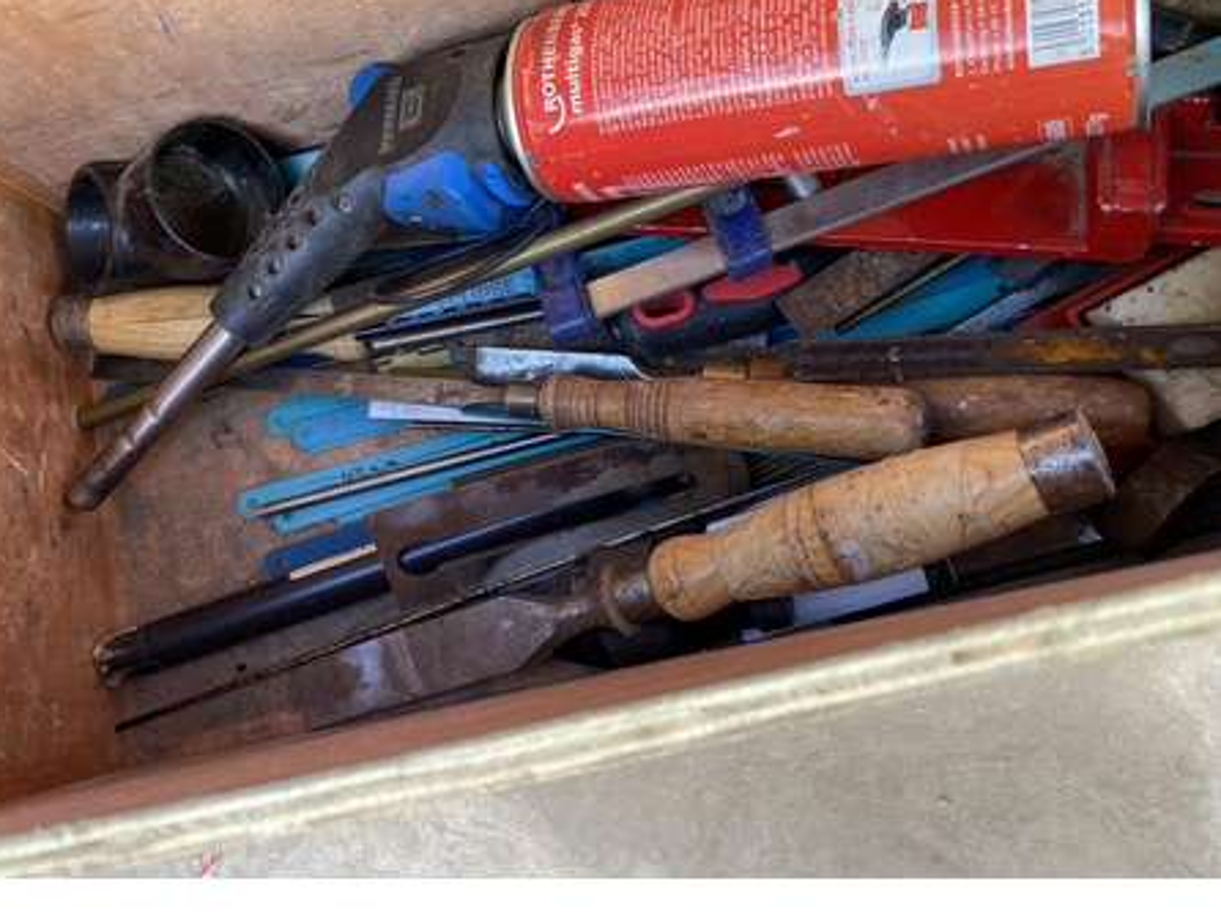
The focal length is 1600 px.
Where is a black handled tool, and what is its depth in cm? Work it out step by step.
Pixel: (340, 220)
Edge pixels: (72, 488), (505, 45)
Apparent size = sqrt((505 - 72)**2 + (488 - 45)**2) = 619 px
Real size ~ 23.8 cm
Depth = focal length * real size / apparent size = 1600 * 23.8 / 619 = 61.5 cm
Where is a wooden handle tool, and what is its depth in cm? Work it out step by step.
Pixel: (735, 562)
Edge pixels: (168, 710), (1096, 455)
Apparent size = sqrt((1096 - 168)**2 + (710 - 455)**2) = 962 px
Real size ~ 34.0 cm
Depth = focal length * real size / apparent size = 1600 * 34.0 / 962 = 56.5 cm
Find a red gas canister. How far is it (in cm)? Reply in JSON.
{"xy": [844, 56], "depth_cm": 52.7}
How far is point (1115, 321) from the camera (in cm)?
61.7
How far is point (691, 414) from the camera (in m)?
0.626
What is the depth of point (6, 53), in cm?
62.6
